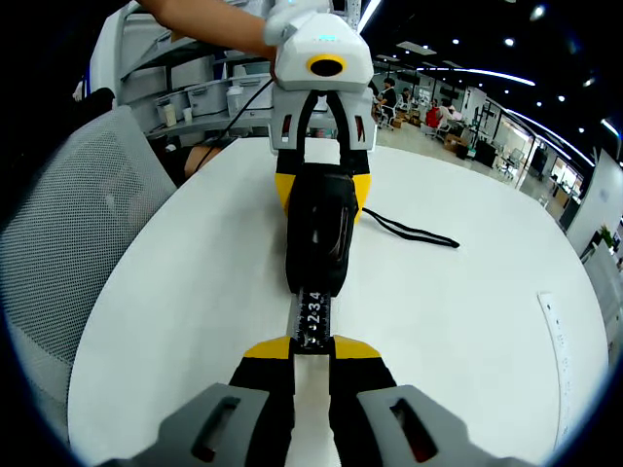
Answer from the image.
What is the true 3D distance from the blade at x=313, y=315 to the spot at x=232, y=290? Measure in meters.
0.077 meters
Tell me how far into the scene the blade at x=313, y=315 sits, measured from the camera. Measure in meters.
0.131 meters
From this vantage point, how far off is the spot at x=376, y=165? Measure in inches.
14.7 inches
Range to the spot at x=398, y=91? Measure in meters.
4.281 meters
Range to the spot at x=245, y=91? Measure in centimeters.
91.4 centimeters
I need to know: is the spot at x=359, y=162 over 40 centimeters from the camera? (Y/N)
N
